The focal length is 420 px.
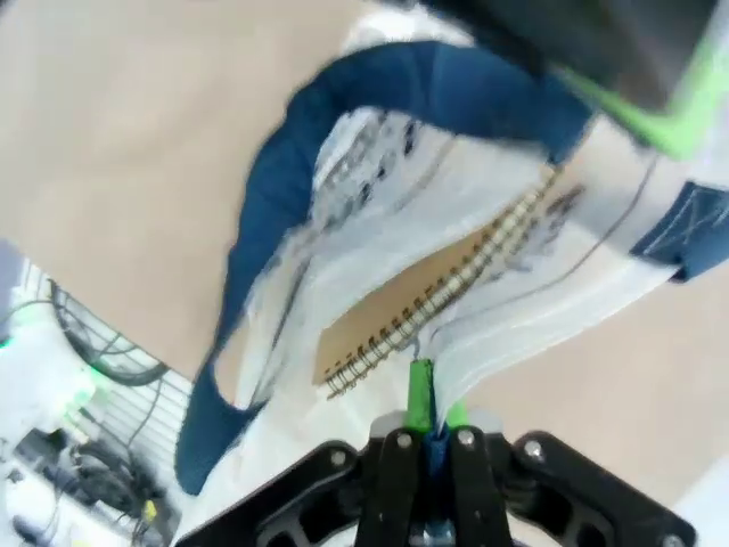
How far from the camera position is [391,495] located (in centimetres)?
8.0
